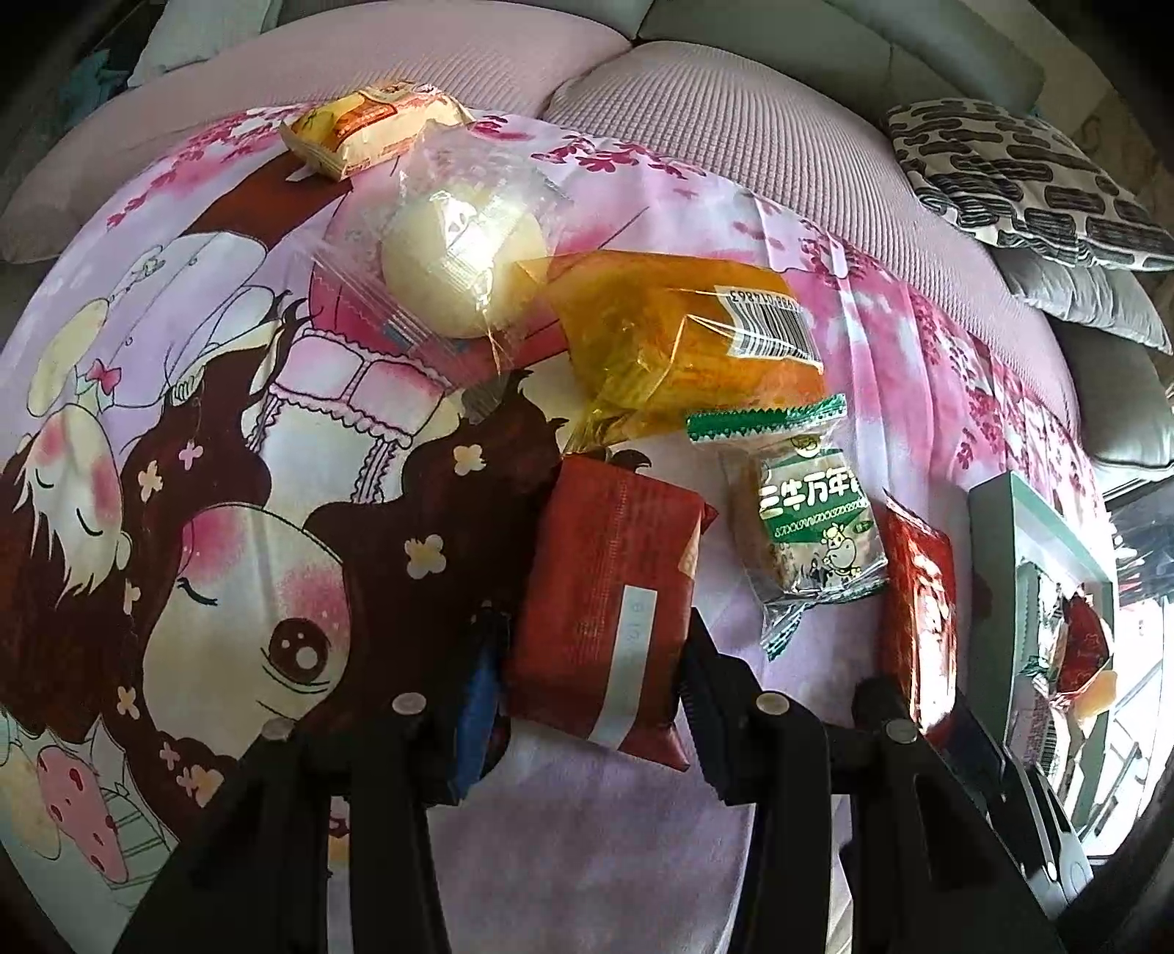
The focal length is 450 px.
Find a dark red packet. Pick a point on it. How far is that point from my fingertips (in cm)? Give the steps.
Where the fingertips would meet: at (584, 623), depth ≈ 13.1 cm
Dark red packet: at (601, 630), depth ≈ 10.1 cm
Ahead = object depth − fingertip depth = 10.1 − 13.1 = -3.0 cm
Right of the fingertips ≈ 0.4 cm
Down from the fingertips ≈ -0.6 cm
Distance = √(ahead² + right² + down²) = √((-3.0)² + 0.4² + (-0.6)²) = 3.1 cm
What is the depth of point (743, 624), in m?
0.13
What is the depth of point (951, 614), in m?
0.14
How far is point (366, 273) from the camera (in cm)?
11.4
